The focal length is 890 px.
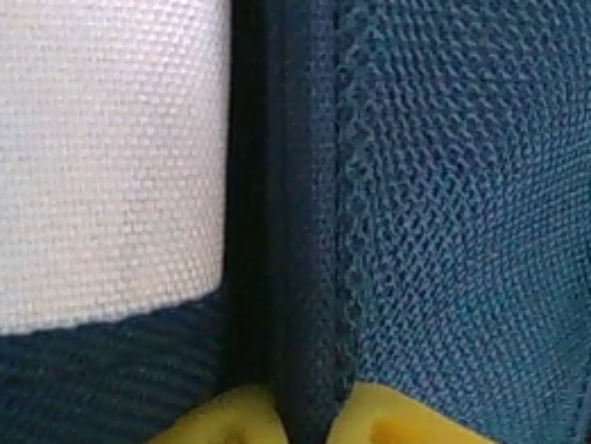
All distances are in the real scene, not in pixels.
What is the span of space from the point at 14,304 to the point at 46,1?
24mm

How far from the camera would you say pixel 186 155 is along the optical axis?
0.079 metres

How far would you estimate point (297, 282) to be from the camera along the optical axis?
8.6cm

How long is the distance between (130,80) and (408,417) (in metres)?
0.041

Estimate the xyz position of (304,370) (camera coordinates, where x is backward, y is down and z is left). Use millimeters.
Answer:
(-87, 14, -1)

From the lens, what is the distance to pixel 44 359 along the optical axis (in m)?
0.073

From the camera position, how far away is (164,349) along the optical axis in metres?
0.083

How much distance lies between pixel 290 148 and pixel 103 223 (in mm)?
19

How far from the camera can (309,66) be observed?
0.263 feet

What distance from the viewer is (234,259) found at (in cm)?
9.0

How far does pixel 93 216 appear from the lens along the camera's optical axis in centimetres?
7.5

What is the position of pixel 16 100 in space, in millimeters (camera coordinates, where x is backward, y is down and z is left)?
(-68, -9, 22)

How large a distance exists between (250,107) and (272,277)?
1.7cm

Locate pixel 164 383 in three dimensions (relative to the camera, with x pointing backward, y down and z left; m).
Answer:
(-0.083, 0.014, 0.012)

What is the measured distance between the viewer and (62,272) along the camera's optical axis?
2.90 inches

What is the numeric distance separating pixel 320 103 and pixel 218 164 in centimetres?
1.1

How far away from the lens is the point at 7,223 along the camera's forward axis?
2.74 inches
